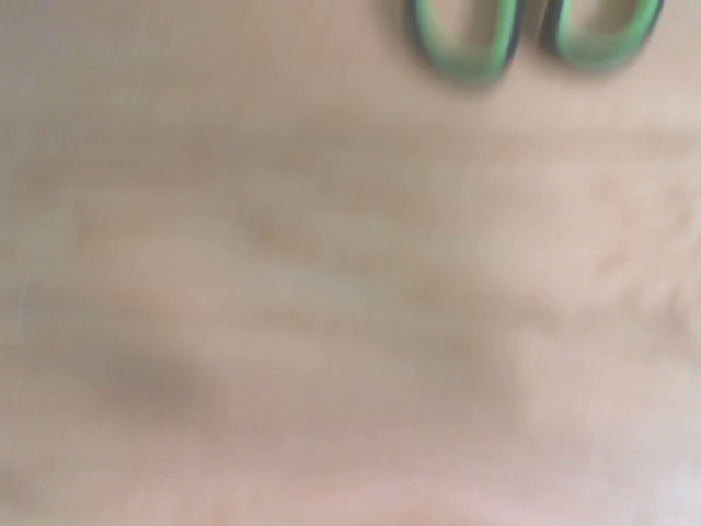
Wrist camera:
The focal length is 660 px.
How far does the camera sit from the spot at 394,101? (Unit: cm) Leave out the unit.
19.9
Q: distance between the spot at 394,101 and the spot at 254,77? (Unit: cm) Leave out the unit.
4.3
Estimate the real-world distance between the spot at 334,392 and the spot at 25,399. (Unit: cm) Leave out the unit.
9.7
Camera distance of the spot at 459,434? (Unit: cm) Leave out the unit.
19.7
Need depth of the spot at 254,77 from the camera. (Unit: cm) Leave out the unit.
20.3
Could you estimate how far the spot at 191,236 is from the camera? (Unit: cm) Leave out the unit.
20.4
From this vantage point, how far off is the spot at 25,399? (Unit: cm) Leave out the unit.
20.9
